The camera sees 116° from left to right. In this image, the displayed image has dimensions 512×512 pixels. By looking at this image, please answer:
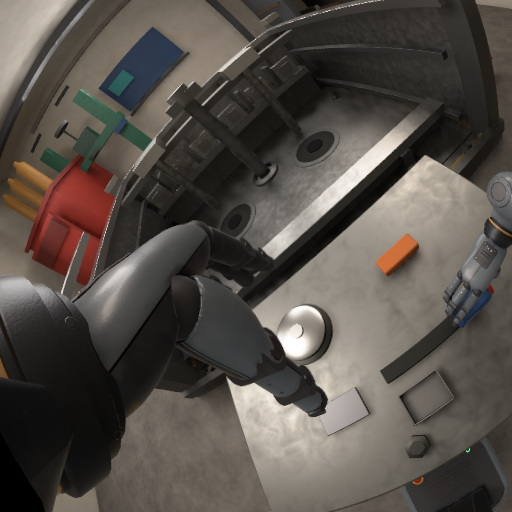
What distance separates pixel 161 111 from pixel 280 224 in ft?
17.97

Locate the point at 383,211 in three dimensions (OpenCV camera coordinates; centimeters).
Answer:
(38.3, -13.4, 69.0)

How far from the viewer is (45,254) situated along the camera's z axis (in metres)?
3.81

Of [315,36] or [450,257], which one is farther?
[315,36]

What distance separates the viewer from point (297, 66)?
250.8 cm

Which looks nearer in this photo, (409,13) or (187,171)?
(409,13)

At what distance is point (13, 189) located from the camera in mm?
3555

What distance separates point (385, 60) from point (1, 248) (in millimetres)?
7444

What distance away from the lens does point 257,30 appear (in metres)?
4.68

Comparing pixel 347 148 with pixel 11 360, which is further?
pixel 347 148

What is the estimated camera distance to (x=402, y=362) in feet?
1.55

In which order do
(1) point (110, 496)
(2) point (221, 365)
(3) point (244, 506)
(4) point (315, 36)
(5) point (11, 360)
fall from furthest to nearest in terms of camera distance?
1. (1) point (110, 496)
2. (4) point (315, 36)
3. (3) point (244, 506)
4. (2) point (221, 365)
5. (5) point (11, 360)

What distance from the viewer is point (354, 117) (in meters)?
2.07

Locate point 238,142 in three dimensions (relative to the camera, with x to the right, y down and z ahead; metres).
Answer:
(-0.164, -1.065, 2.217)

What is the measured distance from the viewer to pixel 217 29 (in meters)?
4.44

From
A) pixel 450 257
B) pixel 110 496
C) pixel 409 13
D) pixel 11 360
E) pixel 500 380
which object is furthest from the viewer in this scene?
pixel 110 496

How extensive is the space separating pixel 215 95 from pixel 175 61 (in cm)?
448.4

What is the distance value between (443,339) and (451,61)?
1687 mm

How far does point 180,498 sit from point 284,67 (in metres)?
4.48

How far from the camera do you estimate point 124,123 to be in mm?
4333

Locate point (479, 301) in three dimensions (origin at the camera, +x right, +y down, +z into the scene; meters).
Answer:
(0.439, 0.089, 0.356)

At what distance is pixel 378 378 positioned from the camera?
0.50 meters

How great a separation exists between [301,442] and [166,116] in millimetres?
6939
